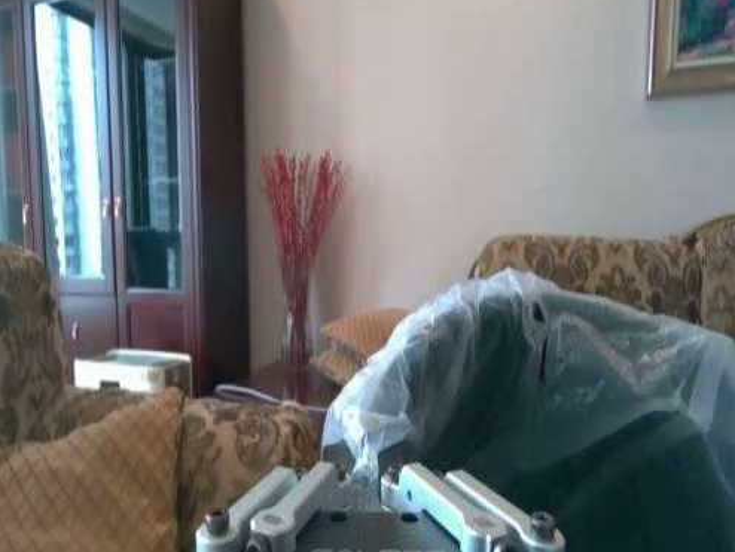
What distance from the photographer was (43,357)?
108.2 cm

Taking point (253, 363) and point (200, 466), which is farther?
point (253, 363)

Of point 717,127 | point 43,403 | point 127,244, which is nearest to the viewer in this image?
point 43,403

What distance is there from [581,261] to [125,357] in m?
1.812

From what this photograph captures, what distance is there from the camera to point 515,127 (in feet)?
7.084

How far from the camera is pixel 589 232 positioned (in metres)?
2.086

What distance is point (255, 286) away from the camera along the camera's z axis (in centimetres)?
250.7

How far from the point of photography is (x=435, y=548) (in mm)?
131

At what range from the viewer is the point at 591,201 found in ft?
6.846

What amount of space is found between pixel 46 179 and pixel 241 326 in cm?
114.8

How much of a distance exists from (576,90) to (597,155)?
0.225m

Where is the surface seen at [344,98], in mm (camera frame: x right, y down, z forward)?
(-119, -646, 2354)

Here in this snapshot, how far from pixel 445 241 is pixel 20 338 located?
5.500 feet

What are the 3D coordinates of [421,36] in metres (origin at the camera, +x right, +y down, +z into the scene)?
(0.242, -0.824, 2.249)

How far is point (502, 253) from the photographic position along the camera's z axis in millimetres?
1889

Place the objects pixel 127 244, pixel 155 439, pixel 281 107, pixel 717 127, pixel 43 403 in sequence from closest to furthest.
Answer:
pixel 155 439
pixel 43 403
pixel 717 127
pixel 127 244
pixel 281 107

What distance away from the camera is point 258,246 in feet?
8.195

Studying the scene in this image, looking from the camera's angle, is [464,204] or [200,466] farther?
[464,204]

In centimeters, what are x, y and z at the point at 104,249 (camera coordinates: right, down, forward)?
(-127.2, -9.9, 224.5)

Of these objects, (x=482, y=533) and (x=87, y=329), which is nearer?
(x=482, y=533)

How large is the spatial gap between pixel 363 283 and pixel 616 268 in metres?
1.076

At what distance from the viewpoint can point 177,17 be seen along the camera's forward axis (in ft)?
6.823

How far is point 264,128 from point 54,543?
1.947m
